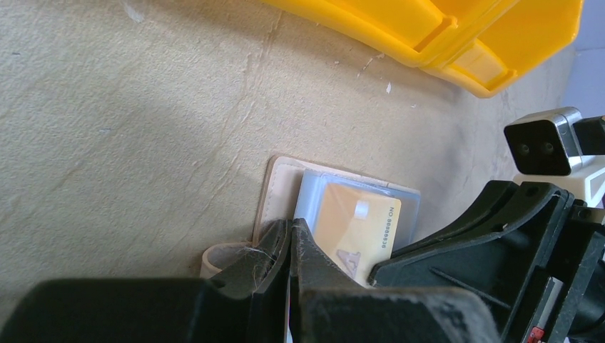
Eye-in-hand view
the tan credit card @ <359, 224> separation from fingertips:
4.9 centimeters
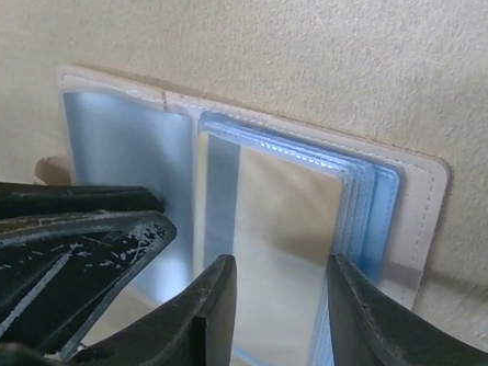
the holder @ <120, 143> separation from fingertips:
9.4 centimeters
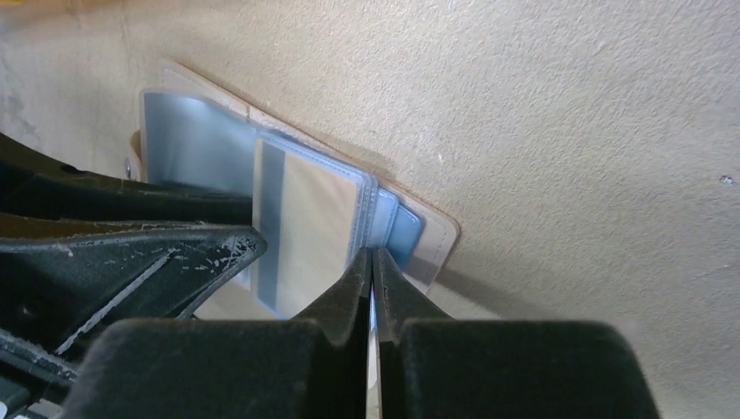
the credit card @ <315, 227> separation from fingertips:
2.9 centimeters
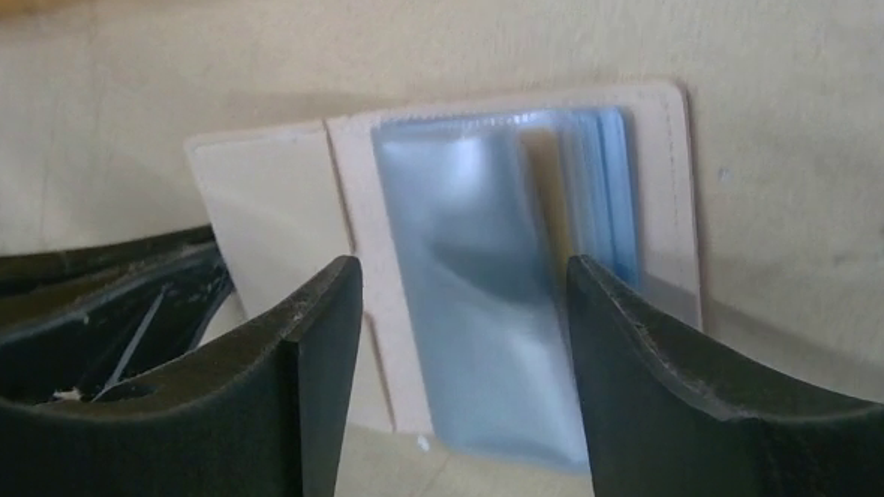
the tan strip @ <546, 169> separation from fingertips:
3.1 centimeters
